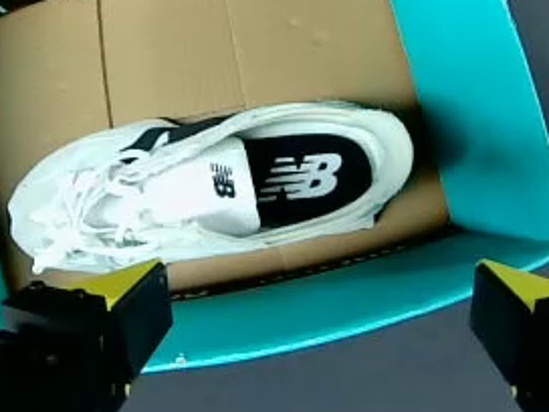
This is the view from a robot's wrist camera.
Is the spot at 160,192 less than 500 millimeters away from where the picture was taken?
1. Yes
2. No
1
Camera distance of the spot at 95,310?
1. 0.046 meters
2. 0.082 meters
2
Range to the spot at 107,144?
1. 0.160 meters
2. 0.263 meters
2
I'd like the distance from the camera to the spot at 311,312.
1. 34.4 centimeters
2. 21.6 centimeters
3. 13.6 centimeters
2
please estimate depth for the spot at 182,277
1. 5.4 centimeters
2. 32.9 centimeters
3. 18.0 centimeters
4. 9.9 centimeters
2
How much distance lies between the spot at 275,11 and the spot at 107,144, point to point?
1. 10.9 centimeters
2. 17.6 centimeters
2
